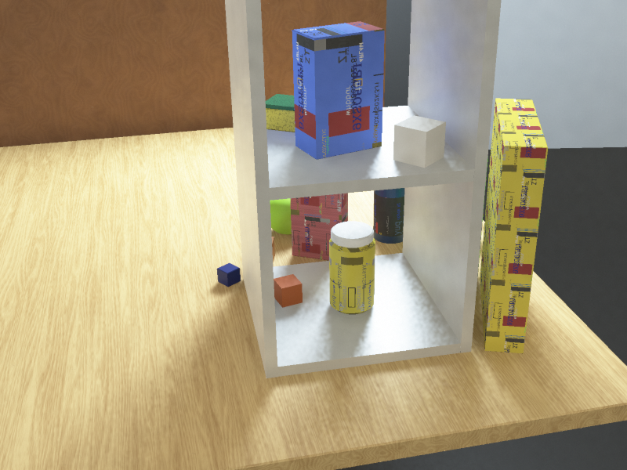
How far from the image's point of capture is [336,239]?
114.0cm

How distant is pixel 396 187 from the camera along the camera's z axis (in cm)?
98.7

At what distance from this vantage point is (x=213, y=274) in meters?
1.343

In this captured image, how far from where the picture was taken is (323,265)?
1329mm

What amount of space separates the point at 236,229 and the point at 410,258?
364 mm

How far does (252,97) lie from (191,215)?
0.695 m

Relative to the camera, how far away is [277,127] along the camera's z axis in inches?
45.07

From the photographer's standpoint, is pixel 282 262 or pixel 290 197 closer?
pixel 290 197

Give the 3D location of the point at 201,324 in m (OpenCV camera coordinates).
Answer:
(-0.172, 0.138, 1.201)

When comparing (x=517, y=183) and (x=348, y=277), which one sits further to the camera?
(x=348, y=277)

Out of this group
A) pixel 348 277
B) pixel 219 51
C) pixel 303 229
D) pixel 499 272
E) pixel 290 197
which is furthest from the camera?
pixel 219 51

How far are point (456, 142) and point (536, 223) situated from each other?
150 millimetres

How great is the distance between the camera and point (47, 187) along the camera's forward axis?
170.9 centimetres

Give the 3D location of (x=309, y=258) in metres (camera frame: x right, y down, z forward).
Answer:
(-0.006, 0.041, 1.391)

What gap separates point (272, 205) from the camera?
1.445 meters

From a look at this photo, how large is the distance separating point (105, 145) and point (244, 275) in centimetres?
83.4

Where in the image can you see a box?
[511, 222]

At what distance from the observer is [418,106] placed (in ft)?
3.919
